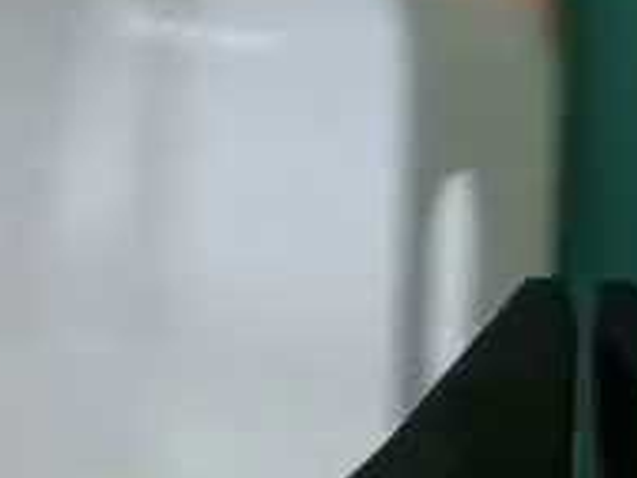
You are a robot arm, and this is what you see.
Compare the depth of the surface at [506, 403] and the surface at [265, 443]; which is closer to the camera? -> The surface at [506, 403]
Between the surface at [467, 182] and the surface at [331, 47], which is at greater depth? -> The surface at [331, 47]
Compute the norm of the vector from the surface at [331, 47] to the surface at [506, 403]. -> 18.6 cm
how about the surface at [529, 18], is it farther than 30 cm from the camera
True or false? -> False
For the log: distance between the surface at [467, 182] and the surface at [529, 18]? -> 5.0 cm
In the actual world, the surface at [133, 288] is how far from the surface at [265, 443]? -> 5.5 cm
